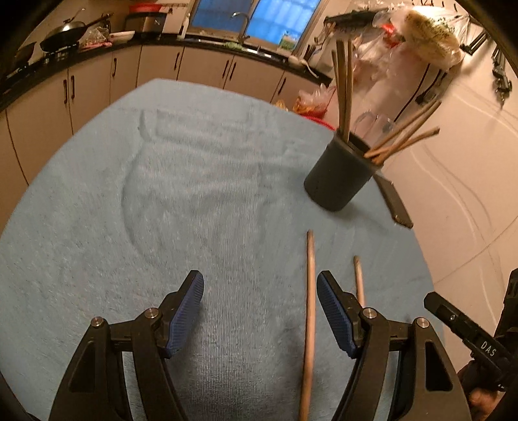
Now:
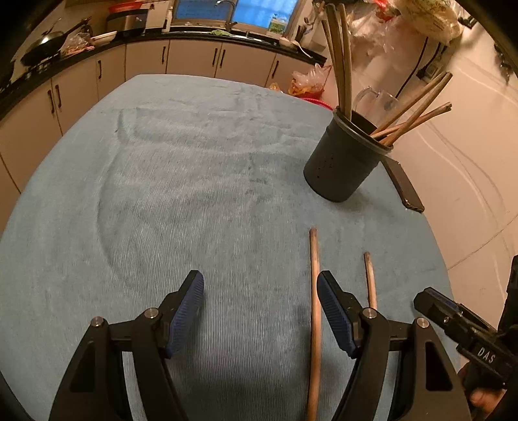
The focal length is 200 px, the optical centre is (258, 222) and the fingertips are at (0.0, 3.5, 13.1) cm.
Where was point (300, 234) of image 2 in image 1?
[299, 235]
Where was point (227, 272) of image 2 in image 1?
[236, 260]
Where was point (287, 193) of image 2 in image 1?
[289, 199]
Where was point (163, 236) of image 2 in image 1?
[182, 223]
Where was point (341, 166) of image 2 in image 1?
[337, 179]
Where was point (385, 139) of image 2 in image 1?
[377, 158]
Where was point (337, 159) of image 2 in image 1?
[334, 173]
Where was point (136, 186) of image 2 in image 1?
[159, 179]
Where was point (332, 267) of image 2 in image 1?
[325, 266]
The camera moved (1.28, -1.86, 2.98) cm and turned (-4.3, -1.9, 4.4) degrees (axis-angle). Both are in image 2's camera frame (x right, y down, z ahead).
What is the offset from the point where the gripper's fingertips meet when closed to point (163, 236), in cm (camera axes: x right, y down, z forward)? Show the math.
Same point in image 1: (182, 223)
Lens distortion: too large to triangulate
Depth by eye ~ 15.1 cm
Right of the camera ~ -7.9 cm
Down from the camera ~ 1.1 cm
Offset = (right, down, depth) - fingertips = (-7.9, 1.1, 15.1) - (0.0, 3.5, 13.1) = (-7.9, -2.4, 2.0) cm
Between the fingers? no
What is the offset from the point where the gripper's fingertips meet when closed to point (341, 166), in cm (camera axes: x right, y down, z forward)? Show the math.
Same point in image 1: (337, 179)
Lens distortion: too large to triangulate
Depth by eye ~ 20.0 cm
Right of the camera ~ 9.0 cm
Down from the camera ~ -6.2 cm
Offset = (right, down, depth) - fingertips = (9.0, -6.2, 20.0) - (0.0, 3.5, 13.1) = (9.0, -9.7, 6.9) cm
Between the fingers? no
